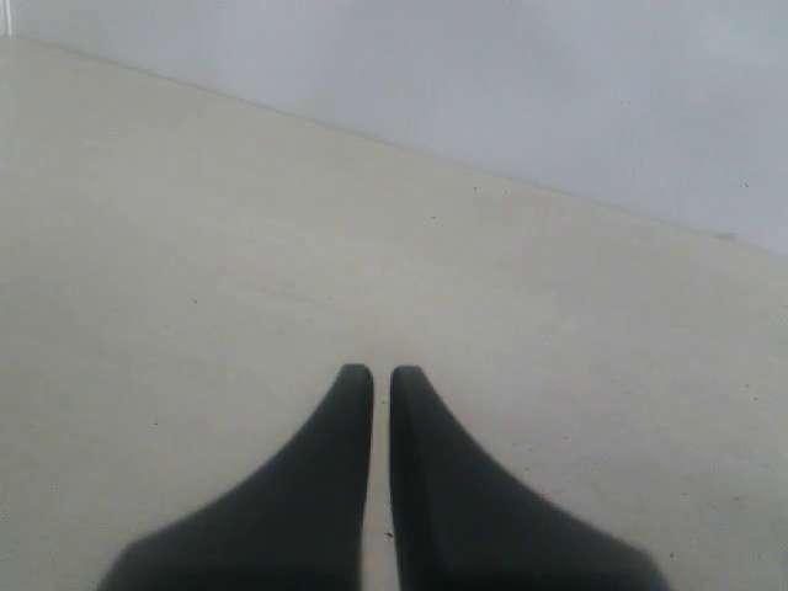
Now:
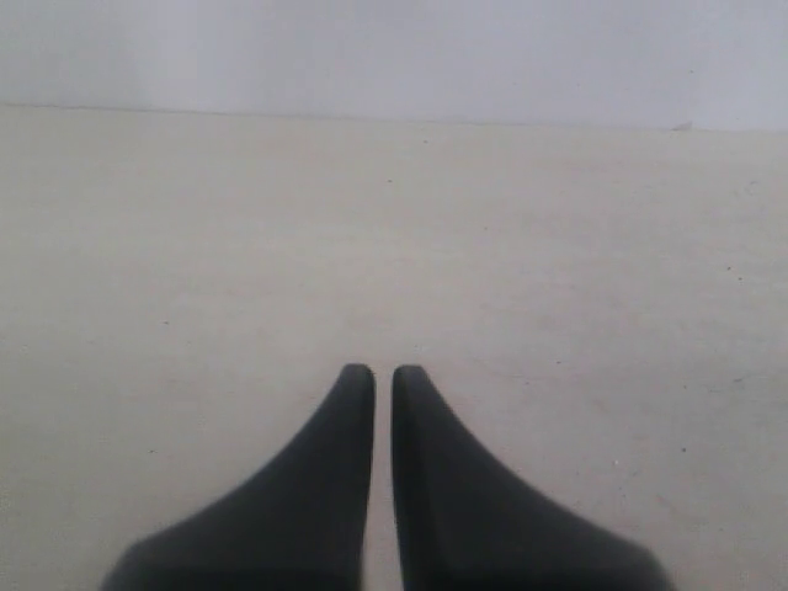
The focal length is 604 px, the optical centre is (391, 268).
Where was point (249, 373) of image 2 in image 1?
[265, 369]
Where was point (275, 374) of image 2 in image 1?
[289, 377]
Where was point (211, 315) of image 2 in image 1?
[240, 304]
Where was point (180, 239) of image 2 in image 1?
[226, 223]
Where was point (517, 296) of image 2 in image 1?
[536, 360]
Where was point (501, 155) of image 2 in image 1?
[547, 219]
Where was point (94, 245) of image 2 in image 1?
[145, 209]
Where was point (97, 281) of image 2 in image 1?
[141, 244]
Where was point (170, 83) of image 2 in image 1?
[250, 73]
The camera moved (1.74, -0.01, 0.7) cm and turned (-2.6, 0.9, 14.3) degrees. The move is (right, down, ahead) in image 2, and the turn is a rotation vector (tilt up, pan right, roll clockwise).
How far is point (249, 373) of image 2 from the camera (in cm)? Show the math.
Same point in image 1: (265, 369)
Lens distortion: small
With the camera's turn undone = (265, 369) rotated by (2.6, -0.9, -14.3) degrees = (282, 371)
Shift in x = 282 − 249 = 33 px
Pixels from centre = 282 − 391 = -109 px
Depth = (focal length × move right − pixels from centre × move ahead) / shift = (604 × 1.74 − (-109) × 0.7) / 33 = (1050.96 − (-76.3)) / 33 = 1127.26 / 33 = 34.2 cm
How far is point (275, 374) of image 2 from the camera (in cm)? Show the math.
Same point in image 1: (289, 377)
Lens distortion: small
With the camera's turn undone = (289, 377) rotated by (2.6, -0.9, -14.3) degrees = (307, 372)
Shift in x = 307 − 275 = 32 px
Pixels from centre = 307 − 391 = -84 px
Depth = (focal length × move right − pixels from centre × move ahead) / shift = (604 × 1.74 − (-84) × 0.7) / 32 = (1050.96 − (-58.8)) / 32 = 1109.76 / 32 = 34.7 cm
